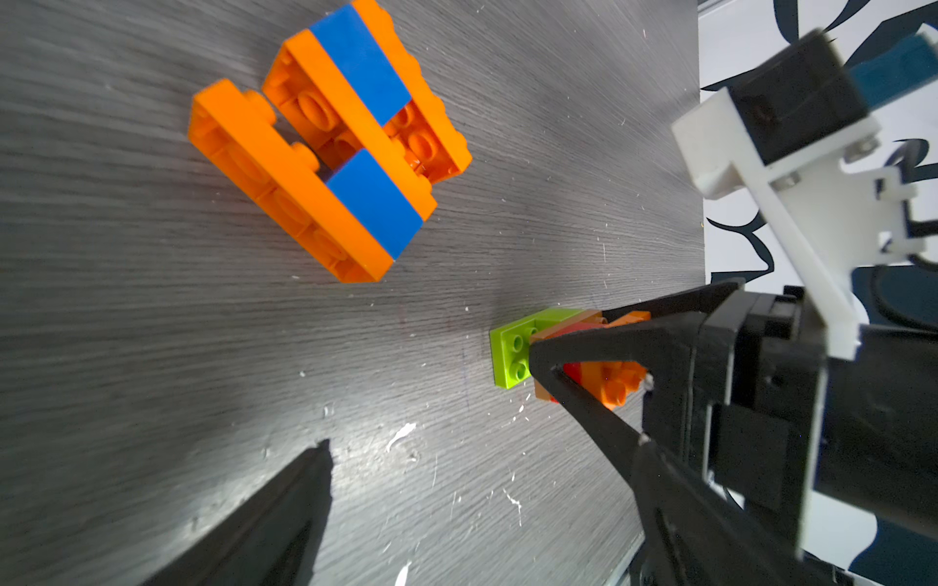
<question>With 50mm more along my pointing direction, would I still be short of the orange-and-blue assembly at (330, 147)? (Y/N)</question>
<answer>Y.</answer>
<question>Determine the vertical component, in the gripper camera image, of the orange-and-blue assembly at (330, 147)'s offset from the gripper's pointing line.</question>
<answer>Up 75mm.</answer>
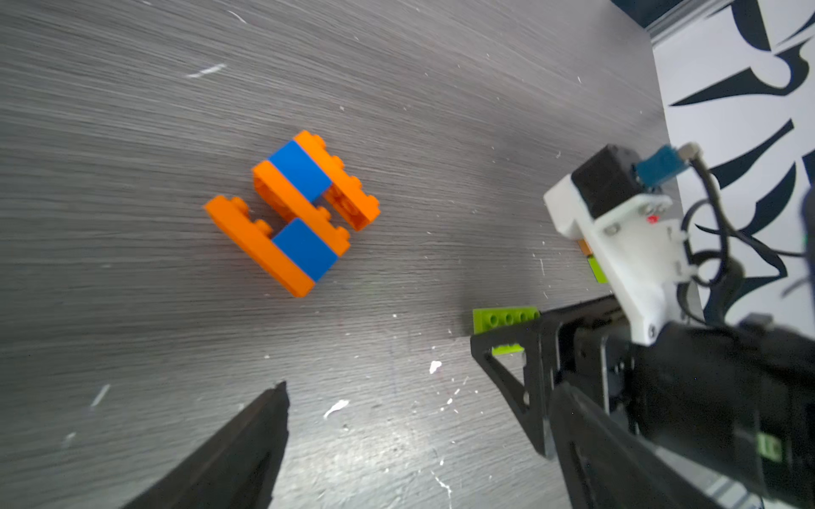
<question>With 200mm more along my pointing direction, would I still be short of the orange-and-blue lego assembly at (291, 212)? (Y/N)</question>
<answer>N.</answer>
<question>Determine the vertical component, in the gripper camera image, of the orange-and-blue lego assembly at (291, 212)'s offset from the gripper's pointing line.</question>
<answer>Up 31mm.</answer>
